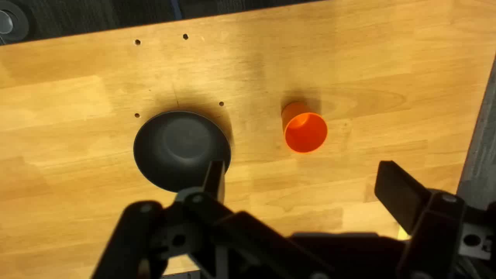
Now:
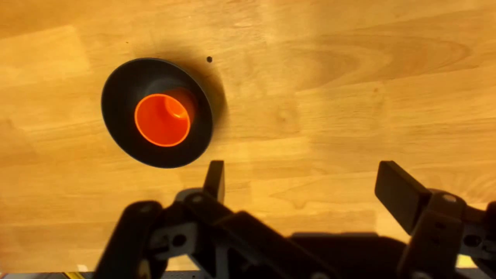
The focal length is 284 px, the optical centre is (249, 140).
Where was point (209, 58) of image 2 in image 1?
[221, 103]
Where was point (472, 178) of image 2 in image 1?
hidden
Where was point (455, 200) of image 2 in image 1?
on the gripper
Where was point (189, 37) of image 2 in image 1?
[205, 87]
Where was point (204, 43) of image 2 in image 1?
[218, 92]
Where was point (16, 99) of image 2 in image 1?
[30, 138]
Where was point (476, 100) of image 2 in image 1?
[409, 129]
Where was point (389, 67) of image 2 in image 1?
[355, 109]
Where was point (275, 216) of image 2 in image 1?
[268, 219]
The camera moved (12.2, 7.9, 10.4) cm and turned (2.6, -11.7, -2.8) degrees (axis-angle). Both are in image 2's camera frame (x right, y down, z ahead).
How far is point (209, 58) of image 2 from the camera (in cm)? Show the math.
Match in image 1: (221, 103)
Lens distortion: small
Corrected for the turn = (221, 103) rotated by (-2.6, 11.7, 2.8) degrees = (281, 116)
Parallax in x = 281 - 209 = 72 px
Pixels from centre = 281 - 249 = 32 px
Depth = (focal length * move right - pixels from centre * move ahead) / parallax = (284 * 12.2 - 32 * 10.4) / 72 = (3464.8 - 332.8) / 72 = 3132 / 72 = 43.5 cm
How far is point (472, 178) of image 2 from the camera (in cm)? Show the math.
Match in image 1: hidden, so can't triangulate
Depth by eye ~ 46.0 cm
